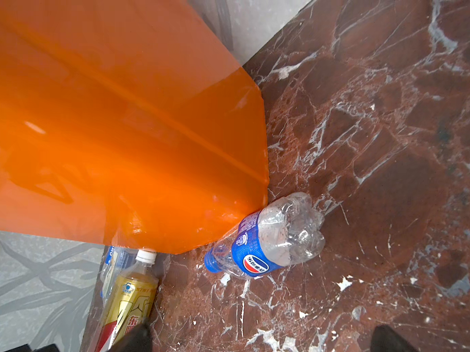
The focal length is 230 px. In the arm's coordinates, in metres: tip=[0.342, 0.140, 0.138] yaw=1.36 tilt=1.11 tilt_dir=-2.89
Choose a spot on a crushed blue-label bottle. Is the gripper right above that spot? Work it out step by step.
Crushed blue-label bottle: at (272, 242)
Going straight down, the gripper lands at: (365, 329)
Gap right in the image: about -0.051 m
Gap up in the image: about 0.067 m
Image right, in the arm's axes = (cos(yaw), sin(yaw)) = (cos(1.36), sin(1.36)) = (0.209, 0.978)
Image up, in the arm's axes = (-sin(yaw), cos(yaw)) = (-0.978, 0.209)
Move = gap right * image right + gap up * image up = -0.051 * (0.209, 0.978) + 0.067 * (-0.978, 0.209) = (-0.076, -0.036) m
Target = tip + move = (0.342, 0.140) + (-0.076, -0.036) = (0.266, 0.104) m
Length of the move = sqrt((-0.076)^2 + (-0.036)^2) = 0.084 m
Lined up (within 0.02 m)? 0.084 >= 0.02, so no
